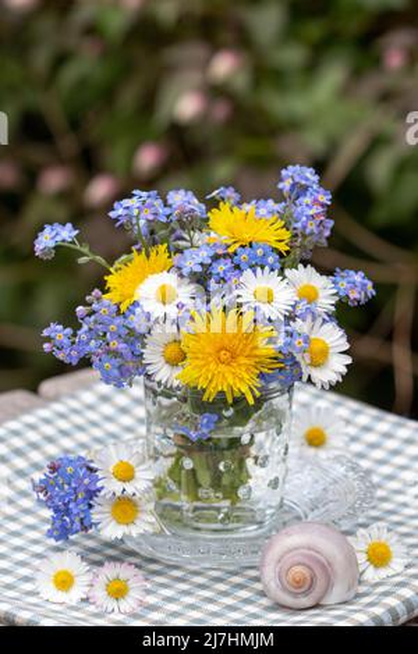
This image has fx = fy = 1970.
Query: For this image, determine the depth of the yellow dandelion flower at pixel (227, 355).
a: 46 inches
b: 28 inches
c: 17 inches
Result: b
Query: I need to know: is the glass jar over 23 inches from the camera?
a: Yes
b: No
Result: a
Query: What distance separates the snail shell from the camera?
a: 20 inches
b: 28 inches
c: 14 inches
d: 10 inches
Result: b
